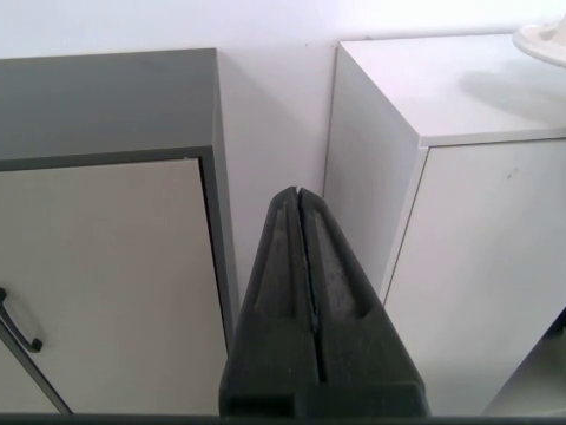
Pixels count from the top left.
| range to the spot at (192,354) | 0.493 metres. |
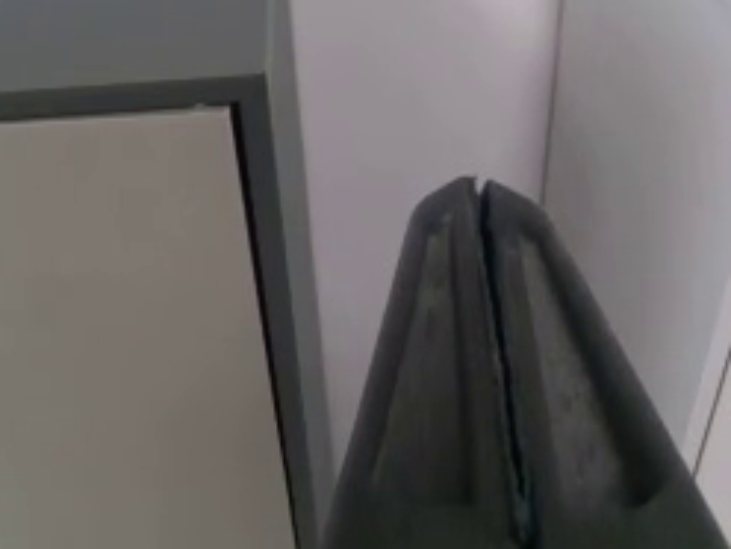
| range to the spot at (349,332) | 0.752 metres. |
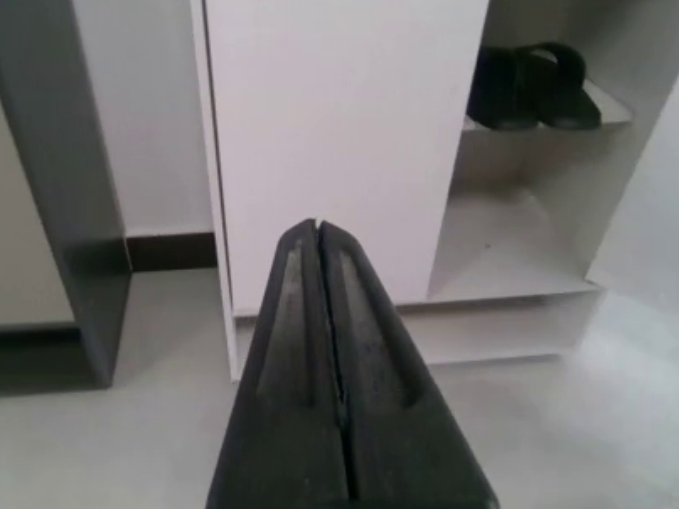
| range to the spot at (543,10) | 0.722 metres. |
